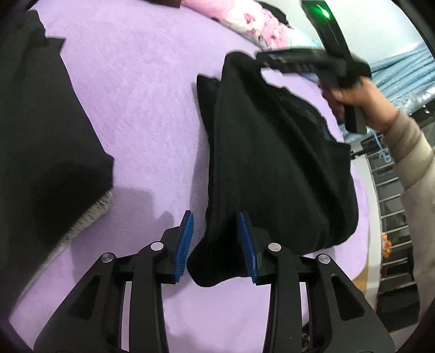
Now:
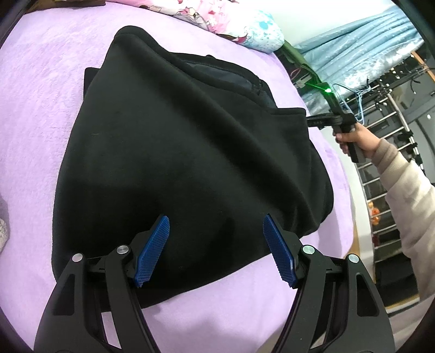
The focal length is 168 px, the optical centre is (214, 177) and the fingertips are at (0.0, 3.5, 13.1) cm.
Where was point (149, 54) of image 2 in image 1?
[259, 84]
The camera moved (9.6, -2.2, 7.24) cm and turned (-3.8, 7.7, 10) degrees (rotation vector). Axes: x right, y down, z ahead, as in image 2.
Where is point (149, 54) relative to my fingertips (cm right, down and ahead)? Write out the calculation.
Same point in image 1: (259, 84)
Lens distortion: too large to triangulate
Estimated depth ≈ 14.1 cm
Right of the camera ≈ -7.3 cm
Down from the camera ≈ -13.9 cm
Offset = (right, down, depth) − fingertips = (-7.3, -13.9, 14.1) − (0.0, 3.5, 13.1) = (-7.3, -17.4, 1.0) cm
Between the fingers? no
